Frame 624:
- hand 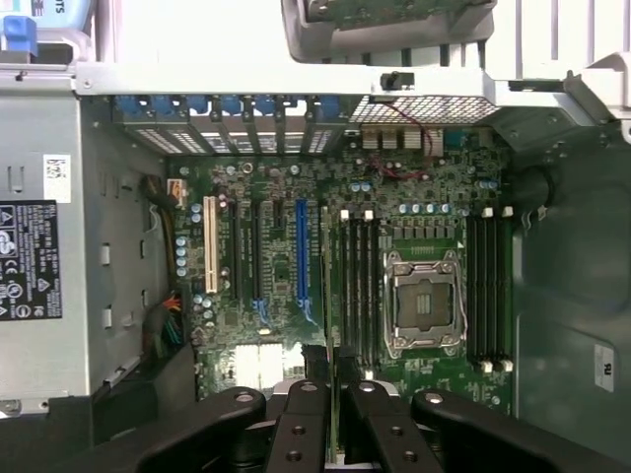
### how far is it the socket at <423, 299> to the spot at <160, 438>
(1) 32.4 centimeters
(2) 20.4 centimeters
(1) 32.4 centimeters

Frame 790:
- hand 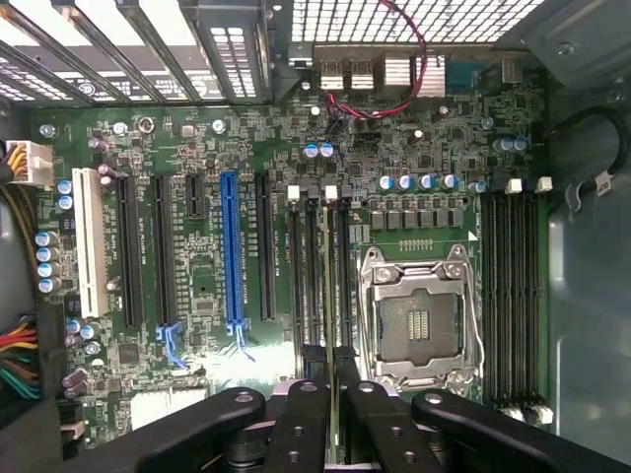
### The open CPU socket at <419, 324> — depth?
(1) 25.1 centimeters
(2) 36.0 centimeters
(1) 25.1 centimeters

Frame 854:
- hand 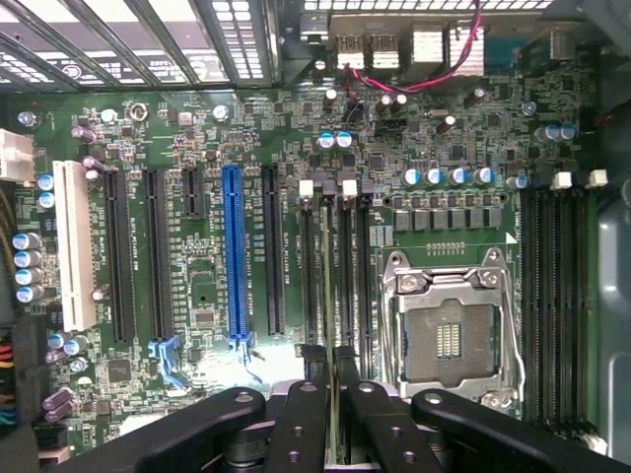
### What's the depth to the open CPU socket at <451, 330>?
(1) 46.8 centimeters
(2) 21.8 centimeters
(2) 21.8 centimeters

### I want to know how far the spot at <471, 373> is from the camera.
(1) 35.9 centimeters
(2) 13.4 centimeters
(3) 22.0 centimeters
(3) 22.0 centimeters

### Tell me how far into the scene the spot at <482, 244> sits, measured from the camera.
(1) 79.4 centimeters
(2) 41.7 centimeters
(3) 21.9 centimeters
(3) 21.9 centimeters

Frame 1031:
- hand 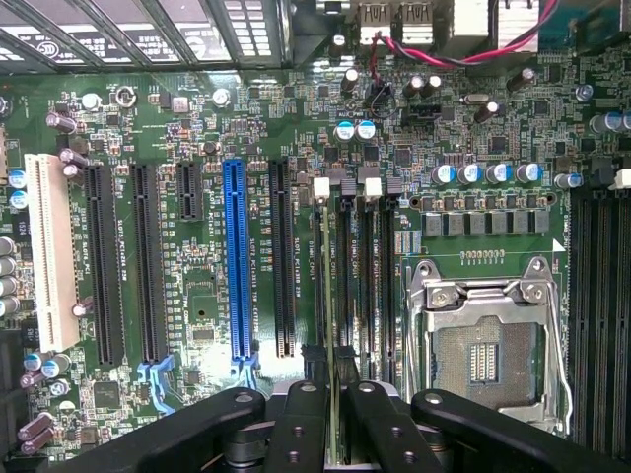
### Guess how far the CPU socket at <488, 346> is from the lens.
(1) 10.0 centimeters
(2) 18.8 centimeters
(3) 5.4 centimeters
(2) 18.8 centimeters

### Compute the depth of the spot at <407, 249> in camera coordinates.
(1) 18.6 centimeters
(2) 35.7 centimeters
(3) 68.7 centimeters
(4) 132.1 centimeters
(1) 18.6 centimeters

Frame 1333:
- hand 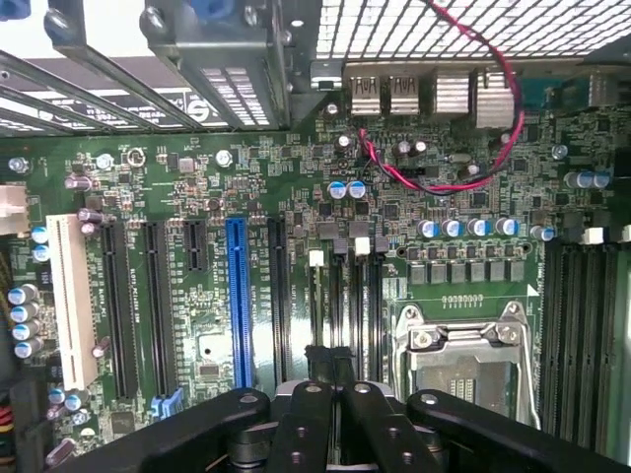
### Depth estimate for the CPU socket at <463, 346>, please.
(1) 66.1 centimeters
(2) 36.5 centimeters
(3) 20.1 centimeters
(3) 20.1 centimeters

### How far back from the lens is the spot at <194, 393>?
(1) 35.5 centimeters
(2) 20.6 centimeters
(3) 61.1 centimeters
(2) 20.6 centimeters

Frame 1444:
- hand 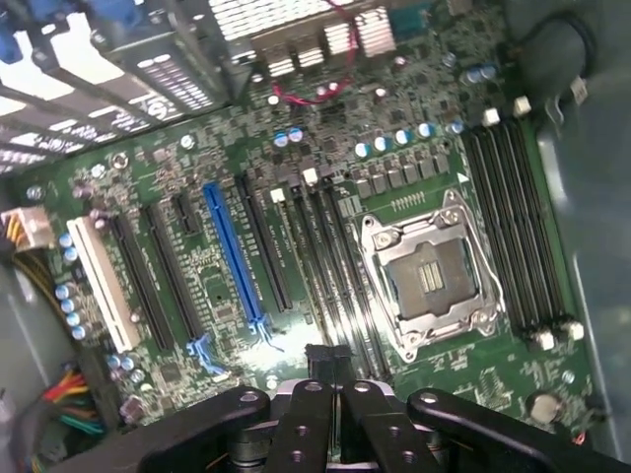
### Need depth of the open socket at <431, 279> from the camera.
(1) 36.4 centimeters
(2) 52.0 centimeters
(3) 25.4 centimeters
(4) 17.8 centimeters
(3) 25.4 centimeters

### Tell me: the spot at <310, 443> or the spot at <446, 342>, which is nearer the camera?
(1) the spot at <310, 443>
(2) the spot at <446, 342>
(1) the spot at <310, 443>

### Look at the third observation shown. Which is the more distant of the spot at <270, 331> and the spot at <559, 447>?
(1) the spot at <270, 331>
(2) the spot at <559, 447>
(1) the spot at <270, 331>

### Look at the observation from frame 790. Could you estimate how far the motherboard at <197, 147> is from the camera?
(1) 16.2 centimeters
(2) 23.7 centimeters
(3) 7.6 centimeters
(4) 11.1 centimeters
(2) 23.7 centimeters

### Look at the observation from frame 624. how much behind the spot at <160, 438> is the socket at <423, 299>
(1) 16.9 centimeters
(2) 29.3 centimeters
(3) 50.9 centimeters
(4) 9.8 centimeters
(2) 29.3 centimeters

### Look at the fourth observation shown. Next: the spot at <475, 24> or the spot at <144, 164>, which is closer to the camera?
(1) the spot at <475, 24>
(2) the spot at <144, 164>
(1) the spot at <475, 24>

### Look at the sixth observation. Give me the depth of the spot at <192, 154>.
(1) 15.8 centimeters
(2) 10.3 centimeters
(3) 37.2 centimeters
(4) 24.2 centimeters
(4) 24.2 centimeters

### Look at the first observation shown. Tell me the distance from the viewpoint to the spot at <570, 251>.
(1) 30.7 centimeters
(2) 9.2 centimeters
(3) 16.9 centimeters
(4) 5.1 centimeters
(1) 30.7 centimeters

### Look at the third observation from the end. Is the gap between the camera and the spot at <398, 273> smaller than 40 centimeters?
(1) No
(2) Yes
(2) Yes

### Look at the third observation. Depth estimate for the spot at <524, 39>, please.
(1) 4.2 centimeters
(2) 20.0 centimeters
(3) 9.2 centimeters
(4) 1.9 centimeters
(2) 20.0 centimeters

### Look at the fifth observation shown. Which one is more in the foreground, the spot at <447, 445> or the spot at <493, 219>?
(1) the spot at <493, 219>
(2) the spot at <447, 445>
(2) the spot at <447, 445>

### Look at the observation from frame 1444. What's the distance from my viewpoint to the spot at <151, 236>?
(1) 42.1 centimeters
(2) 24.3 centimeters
(2) 24.3 centimeters

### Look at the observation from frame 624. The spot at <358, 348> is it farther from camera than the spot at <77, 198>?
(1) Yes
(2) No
(1) Yes

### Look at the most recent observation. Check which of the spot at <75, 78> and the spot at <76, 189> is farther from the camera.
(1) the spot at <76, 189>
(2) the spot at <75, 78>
(1) the spot at <76, 189>

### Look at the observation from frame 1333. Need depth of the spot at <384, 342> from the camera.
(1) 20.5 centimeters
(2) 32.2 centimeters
(1) 20.5 centimeters

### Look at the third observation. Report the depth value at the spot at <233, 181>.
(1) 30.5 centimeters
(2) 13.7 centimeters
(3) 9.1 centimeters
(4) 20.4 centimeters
(4) 20.4 centimeters

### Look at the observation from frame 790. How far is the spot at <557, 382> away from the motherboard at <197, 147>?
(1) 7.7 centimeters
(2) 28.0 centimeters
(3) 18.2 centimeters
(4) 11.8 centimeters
(2) 28.0 centimeters

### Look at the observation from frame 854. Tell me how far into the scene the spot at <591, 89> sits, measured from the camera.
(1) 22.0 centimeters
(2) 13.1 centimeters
(1) 22.0 centimeters

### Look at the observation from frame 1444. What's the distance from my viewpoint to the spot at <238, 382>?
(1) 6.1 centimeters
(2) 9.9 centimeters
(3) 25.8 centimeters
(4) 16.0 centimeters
(3) 25.8 centimeters

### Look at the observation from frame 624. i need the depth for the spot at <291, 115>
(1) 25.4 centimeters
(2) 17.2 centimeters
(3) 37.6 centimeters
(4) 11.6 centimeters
(1) 25.4 centimeters

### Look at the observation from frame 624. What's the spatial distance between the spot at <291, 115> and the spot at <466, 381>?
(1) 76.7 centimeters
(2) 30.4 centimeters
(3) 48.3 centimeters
(2) 30.4 centimeters

